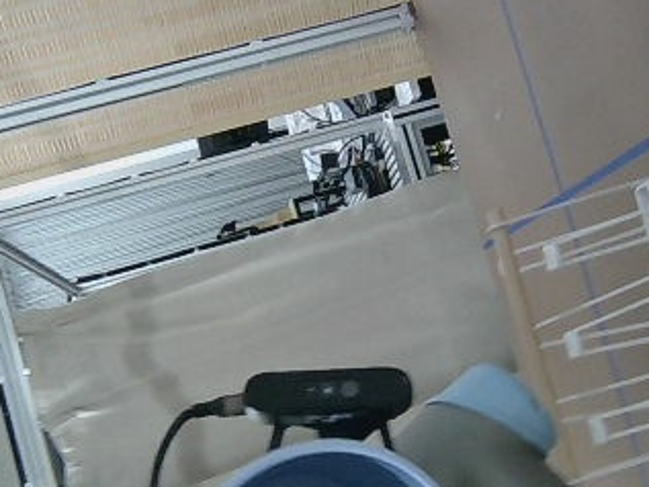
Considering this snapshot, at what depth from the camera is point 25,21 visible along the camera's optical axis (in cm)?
158.6

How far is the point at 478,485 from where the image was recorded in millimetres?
515

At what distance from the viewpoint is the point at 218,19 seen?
5.253 feet

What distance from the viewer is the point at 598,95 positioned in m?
0.788

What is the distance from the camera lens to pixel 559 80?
2.811 feet

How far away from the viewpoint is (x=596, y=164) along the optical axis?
797 millimetres

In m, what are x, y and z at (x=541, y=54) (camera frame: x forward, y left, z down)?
(0.889, -0.203, -0.177)

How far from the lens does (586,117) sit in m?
0.814

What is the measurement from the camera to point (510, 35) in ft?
3.146

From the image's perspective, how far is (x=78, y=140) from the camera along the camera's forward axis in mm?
1595
